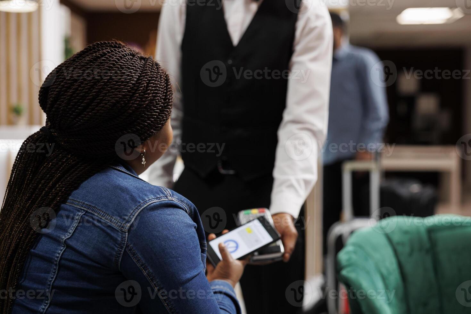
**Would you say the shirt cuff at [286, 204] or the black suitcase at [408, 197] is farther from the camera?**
the black suitcase

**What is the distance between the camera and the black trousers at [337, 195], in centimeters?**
343.4 centimeters

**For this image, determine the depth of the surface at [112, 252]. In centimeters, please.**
143.0 centimeters

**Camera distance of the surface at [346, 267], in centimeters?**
179.1 centimeters

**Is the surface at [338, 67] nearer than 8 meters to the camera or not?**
yes

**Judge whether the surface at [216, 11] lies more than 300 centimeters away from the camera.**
no

